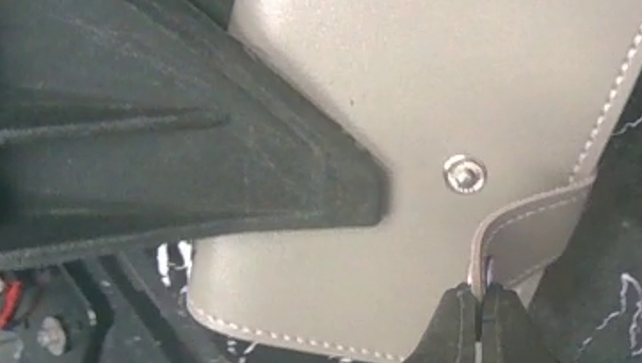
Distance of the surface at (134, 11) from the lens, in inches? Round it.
The camera is 5 in from the surface at (134, 11).
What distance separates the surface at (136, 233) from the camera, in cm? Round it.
Looks like 15 cm.
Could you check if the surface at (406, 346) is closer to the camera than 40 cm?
Yes
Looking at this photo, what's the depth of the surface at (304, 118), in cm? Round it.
15 cm or so.
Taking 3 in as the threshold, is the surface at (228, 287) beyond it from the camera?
Yes
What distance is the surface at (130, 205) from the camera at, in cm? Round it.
16 cm or so.
